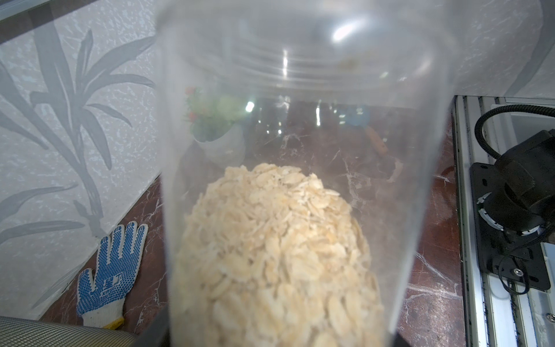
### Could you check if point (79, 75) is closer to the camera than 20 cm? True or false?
false

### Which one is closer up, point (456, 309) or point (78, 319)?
point (456, 309)

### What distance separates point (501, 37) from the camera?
roughly 40.5 cm

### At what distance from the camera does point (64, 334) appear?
roughly 24.5 cm

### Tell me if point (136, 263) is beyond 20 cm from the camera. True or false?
true

